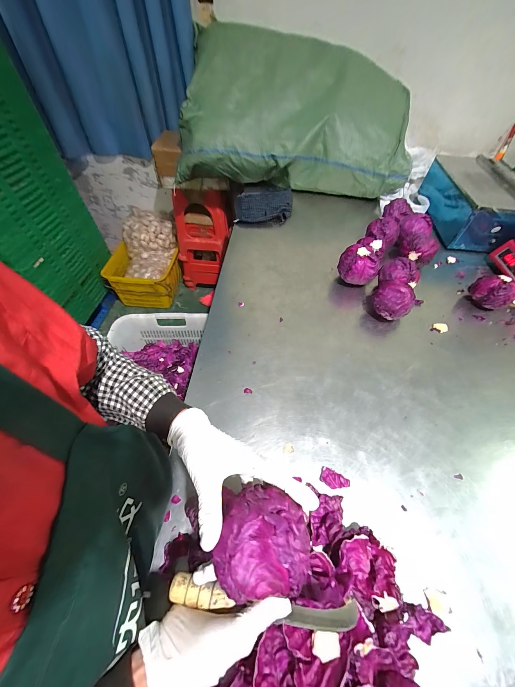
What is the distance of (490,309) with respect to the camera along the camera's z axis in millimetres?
730

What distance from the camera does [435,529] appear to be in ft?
1.421

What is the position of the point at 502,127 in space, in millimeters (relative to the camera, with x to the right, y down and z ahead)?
(1222, -1077, 1228)

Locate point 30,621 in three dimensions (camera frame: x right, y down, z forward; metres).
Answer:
(-0.138, 0.168, 0.149)

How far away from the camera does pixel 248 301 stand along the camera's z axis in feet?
2.465

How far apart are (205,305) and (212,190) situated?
0.722m

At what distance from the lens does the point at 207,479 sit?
273mm

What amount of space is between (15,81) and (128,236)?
0.805m

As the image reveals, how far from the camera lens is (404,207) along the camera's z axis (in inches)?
37.22

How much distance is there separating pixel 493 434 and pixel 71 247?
1.864 meters

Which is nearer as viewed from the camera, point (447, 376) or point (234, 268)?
point (447, 376)

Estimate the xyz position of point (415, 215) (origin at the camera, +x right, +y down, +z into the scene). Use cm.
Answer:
(55.4, -44.7, 86.2)

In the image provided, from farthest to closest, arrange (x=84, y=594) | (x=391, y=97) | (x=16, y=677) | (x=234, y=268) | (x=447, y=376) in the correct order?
1. (x=391, y=97)
2. (x=234, y=268)
3. (x=447, y=376)
4. (x=84, y=594)
5. (x=16, y=677)

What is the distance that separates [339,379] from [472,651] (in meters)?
0.447

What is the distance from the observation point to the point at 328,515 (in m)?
0.427

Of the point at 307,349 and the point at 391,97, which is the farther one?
the point at 391,97

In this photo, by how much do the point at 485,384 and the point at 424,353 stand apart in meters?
0.146

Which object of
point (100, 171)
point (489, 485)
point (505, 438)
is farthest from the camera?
point (100, 171)

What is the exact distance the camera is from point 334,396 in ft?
1.935

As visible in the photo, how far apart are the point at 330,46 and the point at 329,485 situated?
150.0 cm

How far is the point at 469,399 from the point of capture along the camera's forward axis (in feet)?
1.926

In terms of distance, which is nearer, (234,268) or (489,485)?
(489,485)

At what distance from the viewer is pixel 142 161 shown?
1.539m
